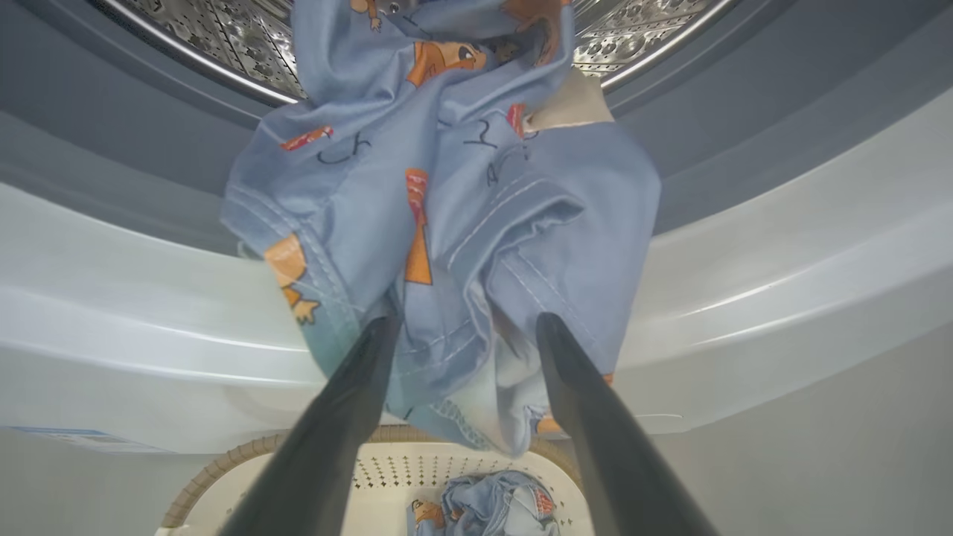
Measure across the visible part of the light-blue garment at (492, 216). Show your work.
Actual size ≈ 14.0 cm
Endpoints: (249, 146), (643, 260)
Size in the image = √((643 − 249)² + (260 − 146)²) = 410 px
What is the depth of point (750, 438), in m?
0.41
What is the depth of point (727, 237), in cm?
13.8
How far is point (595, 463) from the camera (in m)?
0.06
